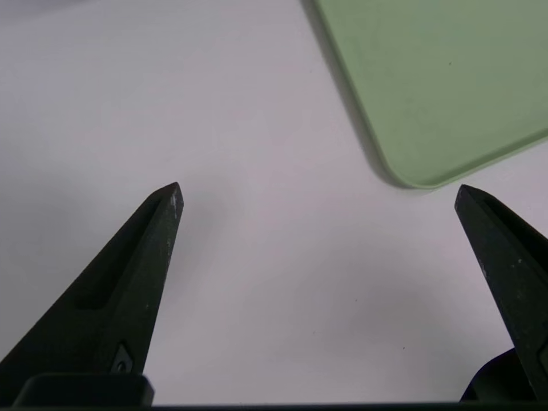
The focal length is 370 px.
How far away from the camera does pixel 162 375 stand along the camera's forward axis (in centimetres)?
25.8

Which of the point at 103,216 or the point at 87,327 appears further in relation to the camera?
the point at 103,216

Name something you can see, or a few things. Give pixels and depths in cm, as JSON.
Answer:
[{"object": "tray", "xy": [476, 75], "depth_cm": 28.8}]

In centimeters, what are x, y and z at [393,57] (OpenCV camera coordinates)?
(9.4, -11.6, 28.4)

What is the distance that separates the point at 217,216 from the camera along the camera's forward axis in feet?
0.883

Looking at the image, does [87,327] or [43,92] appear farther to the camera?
[43,92]

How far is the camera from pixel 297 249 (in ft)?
0.889

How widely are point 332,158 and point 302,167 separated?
24 mm

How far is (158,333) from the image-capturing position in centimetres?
26.0

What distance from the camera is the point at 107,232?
263 mm

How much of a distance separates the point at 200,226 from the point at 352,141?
130 mm

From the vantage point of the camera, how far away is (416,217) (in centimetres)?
27.9

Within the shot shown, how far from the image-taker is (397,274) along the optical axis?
27.4 cm

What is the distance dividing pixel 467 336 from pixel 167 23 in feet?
1.078

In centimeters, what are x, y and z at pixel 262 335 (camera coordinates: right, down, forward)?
(-0.8, 9.3, 26.5)

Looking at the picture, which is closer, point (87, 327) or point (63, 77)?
point (87, 327)

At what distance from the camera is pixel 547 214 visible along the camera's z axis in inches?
11.27

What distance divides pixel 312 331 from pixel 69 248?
0.181 meters
